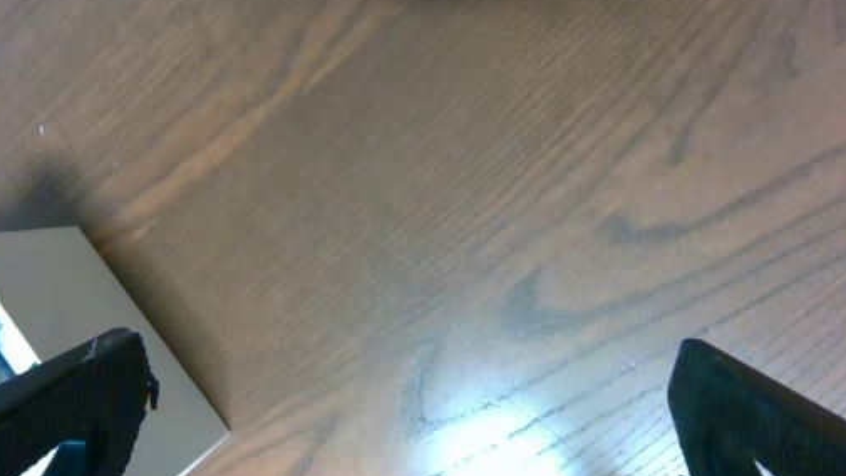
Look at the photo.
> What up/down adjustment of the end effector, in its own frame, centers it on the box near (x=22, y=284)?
Down by 12.0 centimetres
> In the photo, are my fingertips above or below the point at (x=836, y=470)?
Above
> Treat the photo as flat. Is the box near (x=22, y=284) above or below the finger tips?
Above
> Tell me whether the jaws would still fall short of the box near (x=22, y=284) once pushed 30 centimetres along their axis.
Nope
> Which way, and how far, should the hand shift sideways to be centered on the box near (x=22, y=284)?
Left by 22.9 centimetres
